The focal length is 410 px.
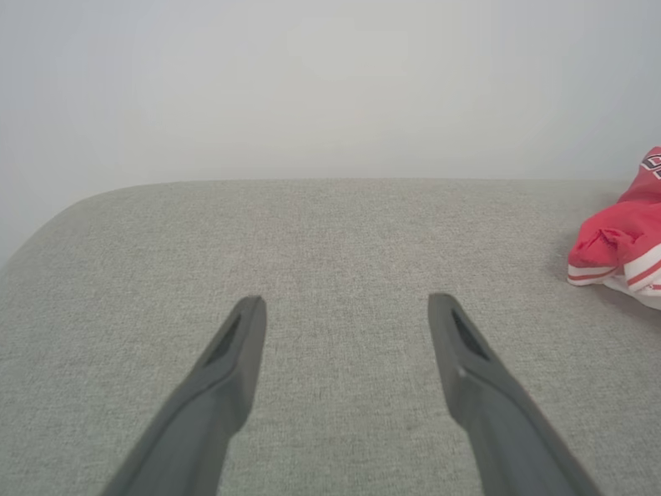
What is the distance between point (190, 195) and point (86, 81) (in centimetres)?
27.8

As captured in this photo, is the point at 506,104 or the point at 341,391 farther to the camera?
the point at 506,104

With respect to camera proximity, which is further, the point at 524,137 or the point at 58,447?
the point at 524,137

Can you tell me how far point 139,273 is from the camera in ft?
1.027

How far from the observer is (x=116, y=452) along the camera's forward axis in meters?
0.205

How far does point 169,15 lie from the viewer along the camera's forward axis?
1.637 feet

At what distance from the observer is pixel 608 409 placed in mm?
207

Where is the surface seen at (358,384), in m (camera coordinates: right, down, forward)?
(0.015, 0.075, 0.225)

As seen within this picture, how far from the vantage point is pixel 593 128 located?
62.2cm

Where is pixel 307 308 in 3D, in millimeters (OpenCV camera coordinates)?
(-15, 40, 270)

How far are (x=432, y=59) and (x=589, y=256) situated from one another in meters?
0.395

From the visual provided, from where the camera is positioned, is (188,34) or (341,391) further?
(188,34)

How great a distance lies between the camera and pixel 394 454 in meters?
0.197

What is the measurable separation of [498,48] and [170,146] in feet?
1.592

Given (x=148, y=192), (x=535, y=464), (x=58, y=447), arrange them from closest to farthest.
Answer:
(x=535, y=464), (x=58, y=447), (x=148, y=192)

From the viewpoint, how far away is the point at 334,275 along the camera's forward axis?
295 mm

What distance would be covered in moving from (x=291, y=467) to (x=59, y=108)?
0.586 metres

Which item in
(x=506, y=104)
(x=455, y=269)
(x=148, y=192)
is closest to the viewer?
(x=455, y=269)

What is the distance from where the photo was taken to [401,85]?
22.31 inches

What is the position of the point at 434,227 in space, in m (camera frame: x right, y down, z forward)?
(0.086, -0.017, 0.339)

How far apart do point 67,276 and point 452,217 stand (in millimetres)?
311

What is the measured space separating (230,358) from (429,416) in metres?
0.160

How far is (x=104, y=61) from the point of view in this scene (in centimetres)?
52.7
